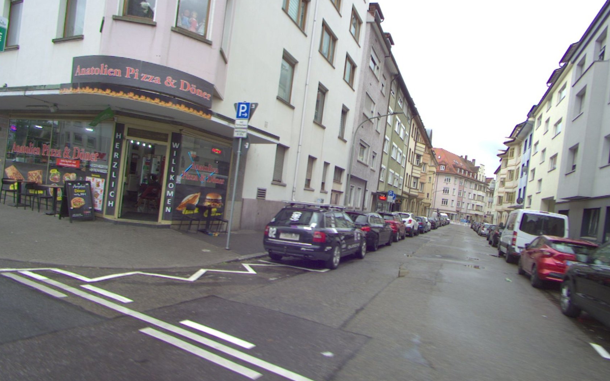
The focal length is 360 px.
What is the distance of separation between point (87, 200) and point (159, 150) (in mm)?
6381

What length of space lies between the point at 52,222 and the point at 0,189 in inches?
217

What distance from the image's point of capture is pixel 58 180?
10856mm

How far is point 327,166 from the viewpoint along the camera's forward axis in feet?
67.6

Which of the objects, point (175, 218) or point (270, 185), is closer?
point (175, 218)

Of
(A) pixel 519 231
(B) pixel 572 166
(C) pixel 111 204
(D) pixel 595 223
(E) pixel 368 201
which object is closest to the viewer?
(C) pixel 111 204

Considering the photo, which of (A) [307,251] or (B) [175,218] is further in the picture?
(B) [175,218]

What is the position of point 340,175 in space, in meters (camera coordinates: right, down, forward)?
(2.29, -0.94, 23.24)

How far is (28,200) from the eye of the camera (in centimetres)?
1167

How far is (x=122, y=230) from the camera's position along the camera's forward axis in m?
9.03

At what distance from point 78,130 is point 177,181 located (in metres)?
5.74

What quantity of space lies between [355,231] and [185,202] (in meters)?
5.02

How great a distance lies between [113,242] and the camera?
7.96 m

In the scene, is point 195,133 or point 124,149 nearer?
point 124,149

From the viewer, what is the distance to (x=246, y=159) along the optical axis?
12.7m

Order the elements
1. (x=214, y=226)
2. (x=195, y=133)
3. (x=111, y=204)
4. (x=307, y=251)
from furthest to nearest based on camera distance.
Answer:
(x=214, y=226)
(x=195, y=133)
(x=111, y=204)
(x=307, y=251)

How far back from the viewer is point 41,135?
1412 cm

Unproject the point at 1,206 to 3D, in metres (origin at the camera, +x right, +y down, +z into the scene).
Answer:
(-8.89, 0.46, 10.79)

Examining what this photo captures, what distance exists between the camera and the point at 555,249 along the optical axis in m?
9.33

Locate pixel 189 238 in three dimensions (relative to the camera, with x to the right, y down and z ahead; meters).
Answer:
(-3.02, 1.23, 9.46)

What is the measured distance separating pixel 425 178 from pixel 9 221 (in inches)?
2287

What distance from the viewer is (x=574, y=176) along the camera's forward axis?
20.2 meters

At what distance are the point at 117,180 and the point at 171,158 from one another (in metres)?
1.49
